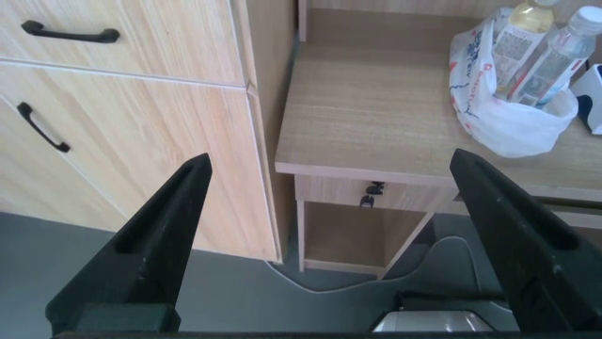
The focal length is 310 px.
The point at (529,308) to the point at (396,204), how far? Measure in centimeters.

53.3 cm

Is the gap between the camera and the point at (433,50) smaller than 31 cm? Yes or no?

No

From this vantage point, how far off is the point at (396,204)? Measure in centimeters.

60.3 cm

